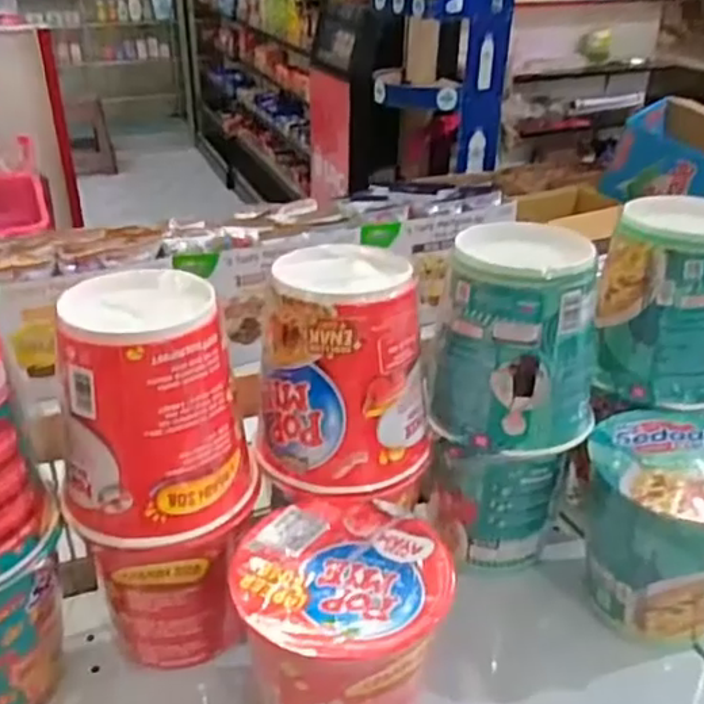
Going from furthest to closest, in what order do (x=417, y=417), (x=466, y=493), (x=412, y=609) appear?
(x=466, y=493) → (x=417, y=417) → (x=412, y=609)

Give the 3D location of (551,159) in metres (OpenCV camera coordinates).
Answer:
(0.733, -0.707, 2.815)

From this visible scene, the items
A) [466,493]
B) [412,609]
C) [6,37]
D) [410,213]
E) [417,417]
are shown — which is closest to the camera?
[412,609]

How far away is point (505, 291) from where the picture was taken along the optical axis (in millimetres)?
416

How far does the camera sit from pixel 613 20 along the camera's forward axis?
2604mm

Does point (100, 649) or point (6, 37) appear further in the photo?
point (6, 37)

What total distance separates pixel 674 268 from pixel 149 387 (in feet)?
1.026

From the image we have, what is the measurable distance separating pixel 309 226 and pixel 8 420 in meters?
0.420

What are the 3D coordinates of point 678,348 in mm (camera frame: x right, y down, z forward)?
(202, -2, 473)

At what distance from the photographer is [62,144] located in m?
2.166

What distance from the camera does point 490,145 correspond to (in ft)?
7.631

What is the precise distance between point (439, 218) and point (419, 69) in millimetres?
1860

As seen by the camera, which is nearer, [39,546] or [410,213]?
[39,546]

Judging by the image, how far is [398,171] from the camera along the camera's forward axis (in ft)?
8.433

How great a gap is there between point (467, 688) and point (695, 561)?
144 millimetres

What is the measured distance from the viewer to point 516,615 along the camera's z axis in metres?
0.470

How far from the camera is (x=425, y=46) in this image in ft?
7.835

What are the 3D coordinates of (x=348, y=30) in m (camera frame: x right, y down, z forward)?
(-0.012, -1.071, 2.558)

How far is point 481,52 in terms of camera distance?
2.167 m

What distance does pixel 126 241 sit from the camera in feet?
2.184

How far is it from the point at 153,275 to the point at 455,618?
0.888 ft

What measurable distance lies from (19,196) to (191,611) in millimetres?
1586

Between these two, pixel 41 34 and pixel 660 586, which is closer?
pixel 660 586
